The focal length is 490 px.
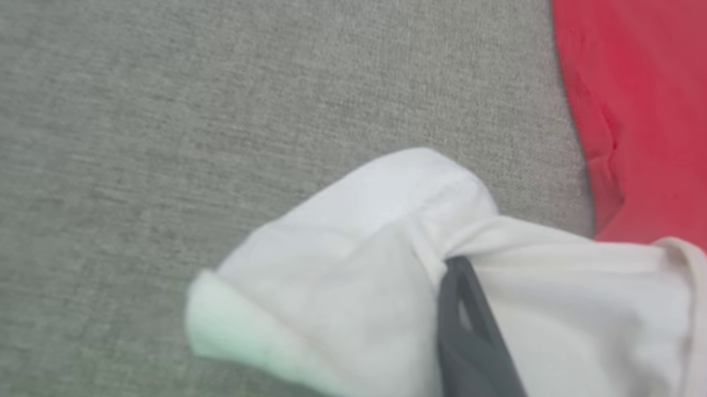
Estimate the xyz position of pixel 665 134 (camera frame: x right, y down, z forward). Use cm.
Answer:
(10.2, -2.2, 14.6)

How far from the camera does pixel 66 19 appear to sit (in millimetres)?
146

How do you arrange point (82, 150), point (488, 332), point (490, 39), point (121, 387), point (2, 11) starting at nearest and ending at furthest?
point (488, 332), point (121, 387), point (82, 150), point (2, 11), point (490, 39)

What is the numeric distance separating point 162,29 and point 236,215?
6.3 centimetres

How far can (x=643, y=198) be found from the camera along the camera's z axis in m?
0.127

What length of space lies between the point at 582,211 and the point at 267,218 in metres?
0.084

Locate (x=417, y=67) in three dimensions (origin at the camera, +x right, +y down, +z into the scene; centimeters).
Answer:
(2.0, -4.1, 15.3)

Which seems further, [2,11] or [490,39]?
[490,39]

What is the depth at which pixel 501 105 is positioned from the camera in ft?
0.485

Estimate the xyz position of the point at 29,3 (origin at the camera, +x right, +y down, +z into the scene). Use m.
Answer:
(-0.084, -0.051, 0.147)

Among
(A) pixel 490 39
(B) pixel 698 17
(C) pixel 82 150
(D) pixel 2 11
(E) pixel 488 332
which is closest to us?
(E) pixel 488 332

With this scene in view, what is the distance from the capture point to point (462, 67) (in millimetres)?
156

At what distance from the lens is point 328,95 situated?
0.141 m

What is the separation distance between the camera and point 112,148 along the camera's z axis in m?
0.124

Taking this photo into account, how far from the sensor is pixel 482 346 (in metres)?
0.073

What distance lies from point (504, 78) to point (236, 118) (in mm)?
84

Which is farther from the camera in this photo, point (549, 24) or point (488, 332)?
point (549, 24)

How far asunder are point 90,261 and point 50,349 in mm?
18

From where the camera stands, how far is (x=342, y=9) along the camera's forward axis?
0.164 m

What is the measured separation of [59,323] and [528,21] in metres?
0.168

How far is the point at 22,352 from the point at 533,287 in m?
0.099

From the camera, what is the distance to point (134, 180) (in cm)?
12.1
